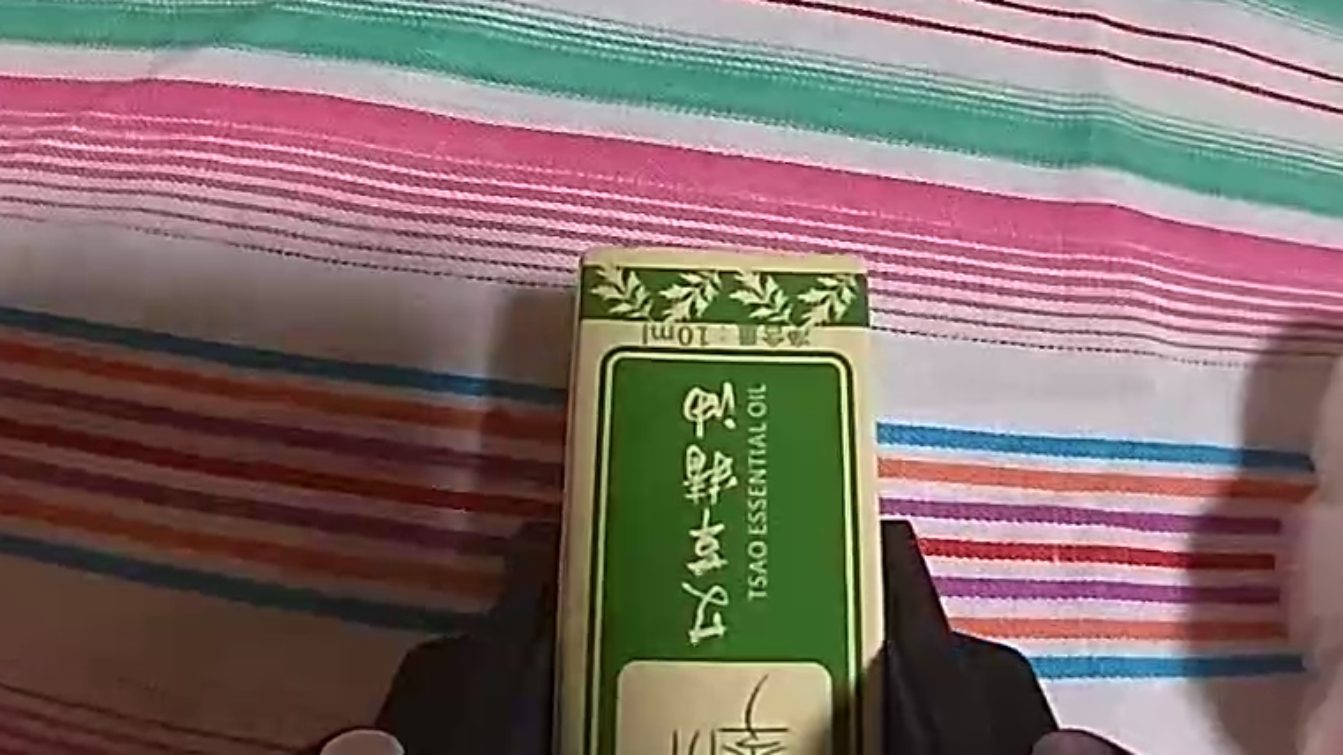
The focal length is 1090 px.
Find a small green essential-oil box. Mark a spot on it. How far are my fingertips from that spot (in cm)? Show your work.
Where the fingertips would meet: at (721, 560), depth: about 12.9 cm
Small green essential-oil box: at (720, 540), depth: about 10.2 cm
Ahead = object depth - fingertip depth = 10.2 - 12.9 = -2.7 cm
Right of the fingertips: about 0.0 cm
Down from the fingertips: about -1.0 cm
Straight-line distance = sqrt(ahead^2 + right^2 + down^2) = sqrt((-2.7)^2 + 0.0^2 + (-1.0)^2) = 2.9 cm
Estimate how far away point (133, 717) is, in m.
0.109
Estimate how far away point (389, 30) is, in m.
0.157
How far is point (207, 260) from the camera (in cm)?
13.7
